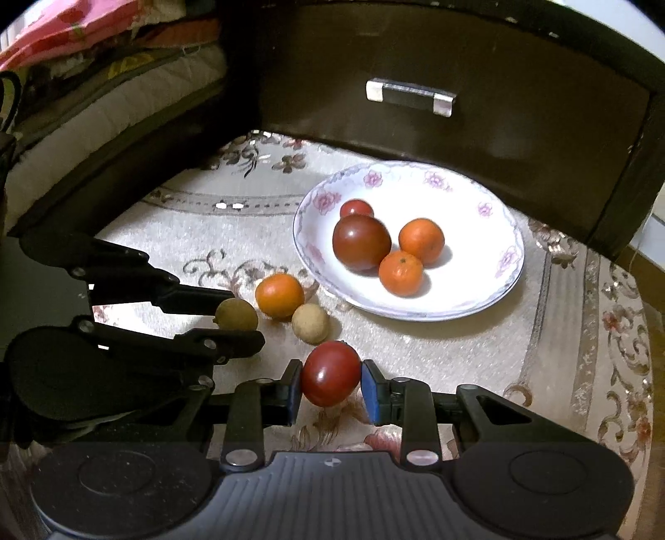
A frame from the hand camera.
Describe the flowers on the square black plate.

The plate is round and white, with pinkish-purple flowers.

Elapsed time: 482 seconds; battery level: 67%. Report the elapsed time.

The elapsed time is 482 seconds.

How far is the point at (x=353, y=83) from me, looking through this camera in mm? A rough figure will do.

about 283 mm

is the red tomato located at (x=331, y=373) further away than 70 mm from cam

yes

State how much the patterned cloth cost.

Can't tell its price from the photo.

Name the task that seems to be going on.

Picking up produce, likely to put on the plate.

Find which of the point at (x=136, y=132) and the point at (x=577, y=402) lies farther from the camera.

the point at (x=136, y=132)

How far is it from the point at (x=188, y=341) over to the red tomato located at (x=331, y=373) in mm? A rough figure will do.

about 67 mm

